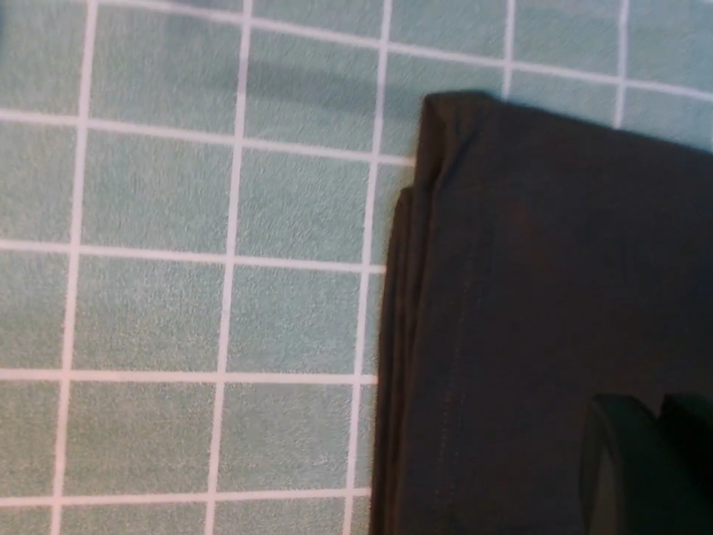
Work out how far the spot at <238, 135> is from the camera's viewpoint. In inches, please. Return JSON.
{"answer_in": 8.9}

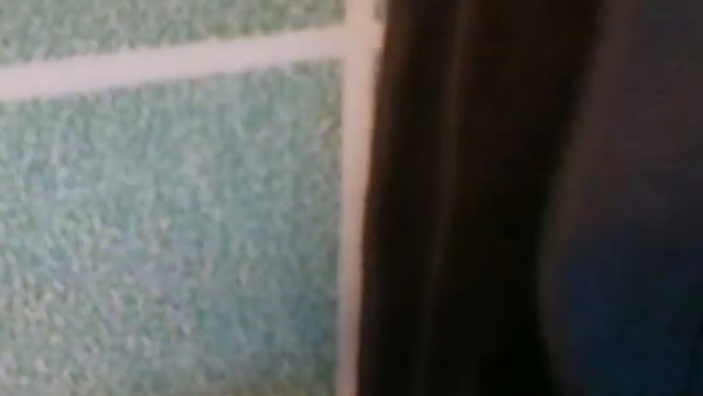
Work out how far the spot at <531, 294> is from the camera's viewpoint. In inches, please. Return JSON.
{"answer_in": 4.1}

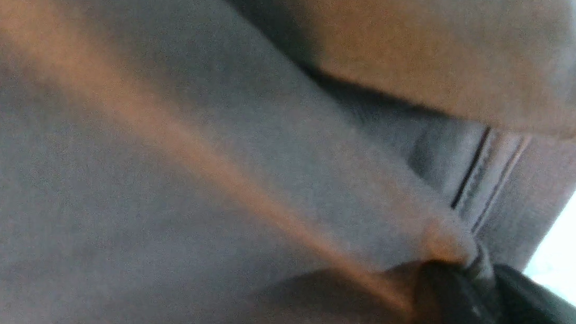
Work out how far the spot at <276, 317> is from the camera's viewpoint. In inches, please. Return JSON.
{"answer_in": 4.7}

